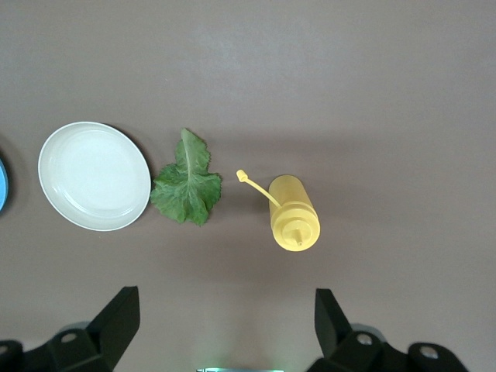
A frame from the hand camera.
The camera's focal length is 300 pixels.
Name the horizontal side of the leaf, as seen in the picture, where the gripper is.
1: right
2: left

1: right

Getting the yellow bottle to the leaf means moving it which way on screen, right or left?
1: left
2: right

1: left

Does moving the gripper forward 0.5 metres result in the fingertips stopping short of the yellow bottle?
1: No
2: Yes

1: No

